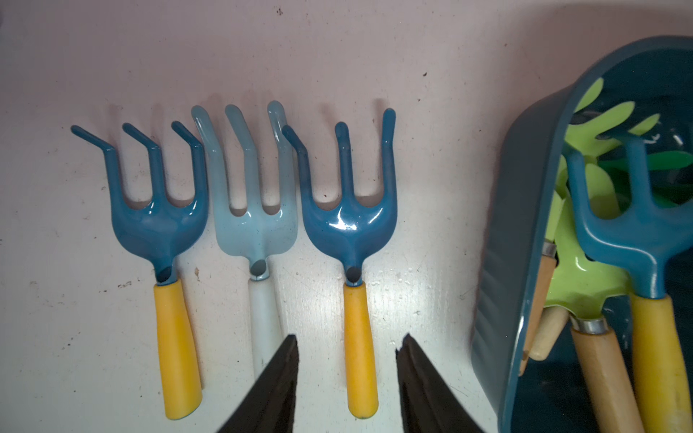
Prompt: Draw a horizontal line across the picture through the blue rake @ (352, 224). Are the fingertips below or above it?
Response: below

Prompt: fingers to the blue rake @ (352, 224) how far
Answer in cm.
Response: 9.3 centimeters

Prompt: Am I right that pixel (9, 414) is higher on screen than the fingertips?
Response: no

